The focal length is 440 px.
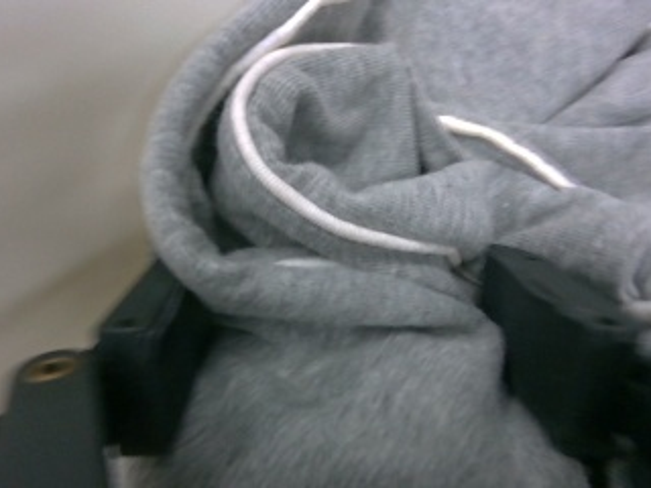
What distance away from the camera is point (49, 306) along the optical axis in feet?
0.44

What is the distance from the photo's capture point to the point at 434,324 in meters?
0.09

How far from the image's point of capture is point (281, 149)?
0.291 feet

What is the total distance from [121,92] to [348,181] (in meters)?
0.11

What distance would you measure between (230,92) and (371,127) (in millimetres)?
31

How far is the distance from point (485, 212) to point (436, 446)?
0.159 ft

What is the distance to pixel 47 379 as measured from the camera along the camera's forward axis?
60 mm

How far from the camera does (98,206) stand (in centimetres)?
14.5

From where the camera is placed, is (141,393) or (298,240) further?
(298,240)

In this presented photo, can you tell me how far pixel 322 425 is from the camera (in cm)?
7.4

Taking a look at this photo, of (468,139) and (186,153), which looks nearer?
(186,153)

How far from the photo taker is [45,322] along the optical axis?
133 mm

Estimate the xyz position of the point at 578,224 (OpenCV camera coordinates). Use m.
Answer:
(0.053, -0.004, 0.094)

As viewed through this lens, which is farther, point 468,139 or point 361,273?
point 468,139

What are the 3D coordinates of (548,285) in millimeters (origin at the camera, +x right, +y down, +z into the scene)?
(40, 7, 80)

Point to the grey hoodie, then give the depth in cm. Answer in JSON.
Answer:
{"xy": [367, 204], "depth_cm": 8.7}

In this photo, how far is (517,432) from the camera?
77 millimetres

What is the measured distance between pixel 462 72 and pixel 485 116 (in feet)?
0.05
